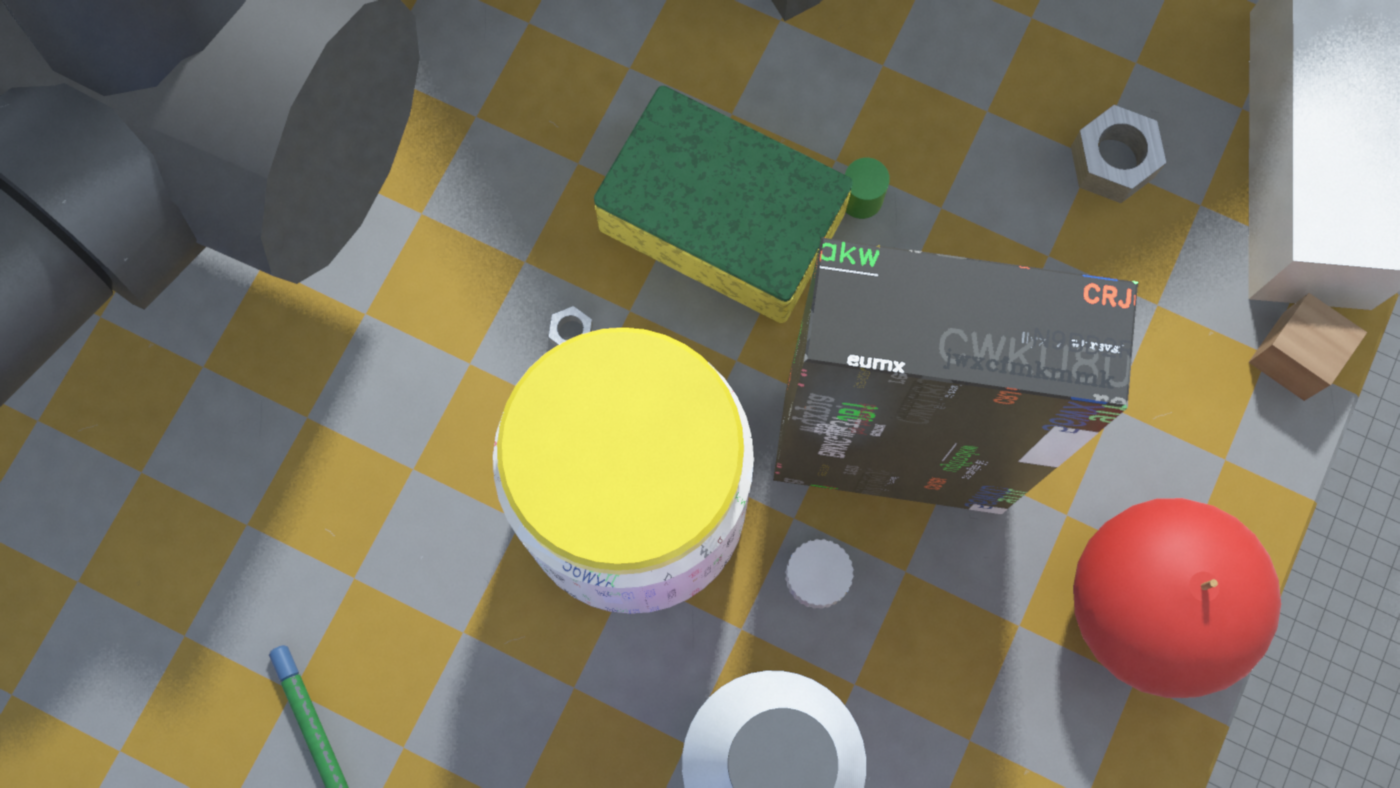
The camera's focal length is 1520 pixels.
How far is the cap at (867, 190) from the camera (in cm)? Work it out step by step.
Actual span ≈ 2.4 cm
Edge pixels: (867, 157), (867, 217)
Span in pixels = 217 - 157 = 60 px
Depth = focal length * actual span / span in pixels = 1520 * 2.4 / 60 = 60.8 cm
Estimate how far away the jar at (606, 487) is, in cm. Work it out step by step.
Actual span ≈ 8.7 cm
Edge pixels: (535, 559), (719, 375)
Span in pixels = sqrt((719 - 535)^2 + (559 - 375)^2) = 260 px
Depth = focal length * actual span / span in pixels = 1520 * 8.7 / 260 = 50.9 cm
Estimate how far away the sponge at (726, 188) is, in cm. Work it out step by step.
Actual span ≈ 6.3 cm
Edge pixels: (684, 273), (756, 131)
Span in pixels = sqrt((756 - 684)^2 + (273 - 131)^2) = 159 px
Depth = focal length * actual span / span in pixels = 1520 * 6.3 / 159 = 60.2 cm
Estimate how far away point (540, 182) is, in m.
0.635
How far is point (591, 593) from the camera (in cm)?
53.6
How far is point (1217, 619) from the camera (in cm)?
52.6
